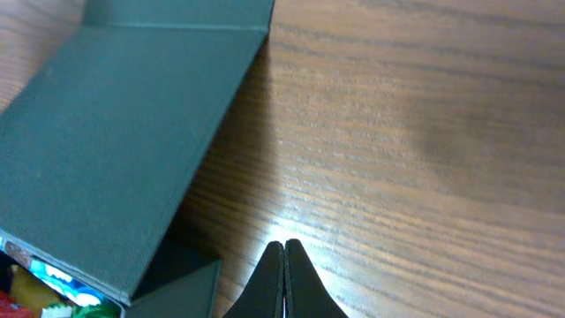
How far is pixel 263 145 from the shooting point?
20.0cm

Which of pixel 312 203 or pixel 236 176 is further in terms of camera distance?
pixel 236 176

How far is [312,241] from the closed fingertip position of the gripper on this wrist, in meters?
0.094

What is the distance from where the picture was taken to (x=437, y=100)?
0.162 m

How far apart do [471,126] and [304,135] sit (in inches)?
3.76

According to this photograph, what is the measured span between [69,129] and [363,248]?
21.0cm

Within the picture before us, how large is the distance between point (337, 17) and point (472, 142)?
11.1cm

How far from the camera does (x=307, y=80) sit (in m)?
0.190

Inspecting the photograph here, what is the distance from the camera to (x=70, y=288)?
18.0cm

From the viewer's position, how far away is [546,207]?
143 mm

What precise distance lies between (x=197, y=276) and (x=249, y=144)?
0.306 ft

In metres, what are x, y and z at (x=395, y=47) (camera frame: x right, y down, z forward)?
(0.070, -0.066, 0.171)

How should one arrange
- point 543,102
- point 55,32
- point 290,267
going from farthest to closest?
point 55,32 > point 543,102 > point 290,267

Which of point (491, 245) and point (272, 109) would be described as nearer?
point (491, 245)

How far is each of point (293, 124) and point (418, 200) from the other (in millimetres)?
89

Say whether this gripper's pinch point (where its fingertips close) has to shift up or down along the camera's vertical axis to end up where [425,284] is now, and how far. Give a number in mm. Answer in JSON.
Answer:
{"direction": "down", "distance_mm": 37}

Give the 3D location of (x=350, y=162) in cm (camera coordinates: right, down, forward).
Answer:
(4.4, 0.3, 17.8)

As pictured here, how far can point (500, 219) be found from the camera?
0.489 ft

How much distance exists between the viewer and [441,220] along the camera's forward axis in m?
0.159

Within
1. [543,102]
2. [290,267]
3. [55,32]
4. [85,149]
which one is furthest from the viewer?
[55,32]

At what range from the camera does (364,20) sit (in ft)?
0.587

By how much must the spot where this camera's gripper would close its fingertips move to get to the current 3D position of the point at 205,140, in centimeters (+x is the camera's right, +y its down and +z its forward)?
(-4.2, -4.5, 6.8)

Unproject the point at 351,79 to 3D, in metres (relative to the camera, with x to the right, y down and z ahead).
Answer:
(0.045, -0.049, 0.180)

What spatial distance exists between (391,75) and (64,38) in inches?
12.20

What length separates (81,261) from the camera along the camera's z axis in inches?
5.76

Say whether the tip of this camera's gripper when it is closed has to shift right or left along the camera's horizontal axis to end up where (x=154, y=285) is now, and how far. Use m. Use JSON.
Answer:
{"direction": "left", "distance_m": 0.066}

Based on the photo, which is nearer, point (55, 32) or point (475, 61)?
point (475, 61)
